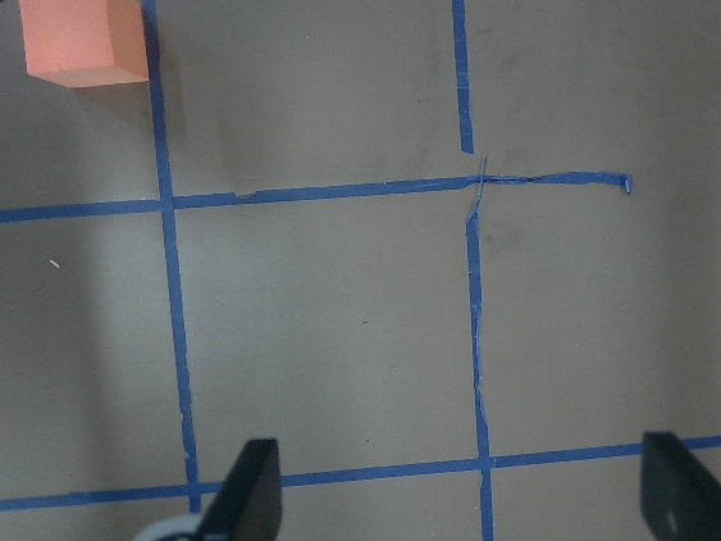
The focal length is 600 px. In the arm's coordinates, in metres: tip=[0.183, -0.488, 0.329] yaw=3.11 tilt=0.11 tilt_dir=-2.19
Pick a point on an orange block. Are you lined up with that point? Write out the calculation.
Orange block: pixel (83, 41)
Going straight down, the gripper lands at: (406, 299)
Error right in the picture ≈ -0.220 m
Error up in the picture ≈ 0.191 m
Picture right, in the arm's axes = (cos(yaw), sin(yaw)) = (cos(3.11), sin(3.11)) = (-1.000, 0.032)
Picture up, in the arm's axes = (-sin(yaw), cos(yaw)) = (-0.032, -1.000)
Move = error right × picture right + error up × picture up = -0.220 × (-1.000, 0.032) + 0.191 × (-0.032, -1.000) = (0.214, -0.198) m
Goal = tip + move = (0.183, -0.488) + (0.214, -0.198) = (0.397, -0.686) m
Distance to move = √(0.214² + (-0.198)²) = 0.292 m
Lined up (within 0.02 m)? 0.292 ≥ 0.02, so no
